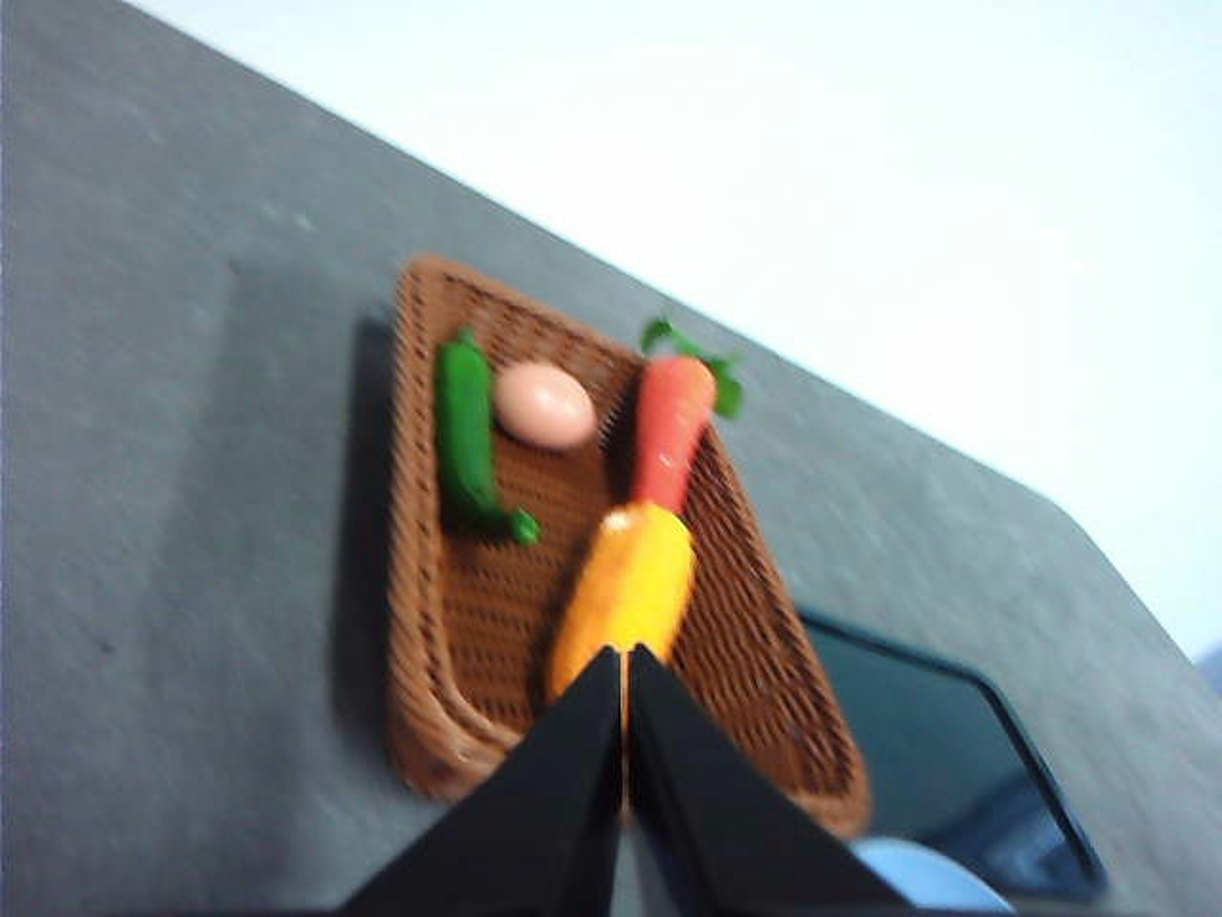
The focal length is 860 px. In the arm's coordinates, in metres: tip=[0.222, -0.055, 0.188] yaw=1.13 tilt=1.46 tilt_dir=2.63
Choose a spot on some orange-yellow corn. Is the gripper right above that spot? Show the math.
Orange-yellow corn: at (629, 591)
Spot straight below the gripper: below the image
Error right in the image ≈ 0.066 m
Error up in the image ≈ 0.186 m
Image right, in the arm's axes = (cos(yaw), sin(yaw)) = (cos(1.13), sin(1.13)) = (0.427, 0.904)
Image up, in the arm's axes = (-sin(yaw), cos(yaw)) = (-0.904, 0.427)
Move = error right × image right + error up × image up = 0.066 × (0.427, 0.904) + 0.186 × (-0.904, 0.427) = (-0.140, 0.139) m
Target = tip + move = (0.222, -0.055) + (-0.140, 0.139) = (0.082, 0.084) m
Length of the move = √((-0.140)² + 0.139²) = 0.197 m
Lined up (within 0.02 m)? 0.197 ≥ 0.02, so no
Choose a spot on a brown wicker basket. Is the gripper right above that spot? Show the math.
Brown wicker basket: at (430, 629)
Spot straight below the gripper: below the image
Error right in the image ≈ -0.007 m
Error up in the image ≈ 0.111 m
Image right, in the arm's axes = (cos(yaw), sin(yaw)) = (cos(1.13), sin(1.13)) = (0.427, 0.904)
Image up, in the arm's axes = (-sin(yaw), cos(yaw)) = (-0.904, 0.427)
Move = error right × image right + error up × image up = -0.007 × (0.427, 0.904) + 0.111 × (-0.904, 0.427) = (-0.103, 0.041) m
Target = tip + move = (0.222, -0.055) + (-0.103, 0.041) = (0.119, -0.014) m
Length of the move = √((-0.103)² + 0.041²) = 0.111 m
Lined up (within 0.02 m)? 0.111 ≥ 0.02, so no
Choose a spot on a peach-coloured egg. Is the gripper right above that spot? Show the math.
Peach-coloured egg: at (547, 407)
Spot straight below the gripper: below the image
Error right in the image ≈ 0.019 m
Error up in the image ≈ 0.314 m
Image right, in the arm's axes = (cos(yaw), sin(yaw)) = (cos(1.13), sin(1.13)) = (0.427, 0.904)
Image up, in the arm's axes = (-sin(yaw), cos(yaw)) = (-0.904, 0.427)
Move = error right × image right + error up × image up = 0.019 × (0.427, 0.904) + 0.314 × (-0.904, 0.427) = (-0.276, 0.151) m
Target = tip + move = (0.222, -0.055) + (-0.276, 0.151) = (-0.054, 0.096) m
Length of the move = √((-0.276)² + 0.151²) = 0.315 m
Lined up (within 0.02 m)? 0.315 ≥ 0.02, so no
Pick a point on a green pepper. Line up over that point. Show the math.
Green pepper: at (468, 438)
Spot straight below the gripper: below the image
Error right in the image ≈ -0.012 m
Error up in the image ≈ 0.258 m
Image right, in the arm's axes = (cos(yaw), sin(yaw)) = (cos(1.13), sin(1.13)) = (0.427, 0.904)
Image up, in the arm's axes = (-sin(yaw), cos(yaw)) = (-0.904, 0.427)
Move = error right × image right + error up × image up = -0.012 × (0.427, 0.904) + 0.258 × (-0.904, 0.427) = (-0.238, 0.099) m
Target = tip + move = (0.222, -0.055) + (-0.238, 0.099) = (-0.016, 0.044) m
Length of the move = √((-0.238)² + 0.099²) = 0.258 m
Already lined up (within 0.02 m)? 0.258 ≥ 0.02, so no
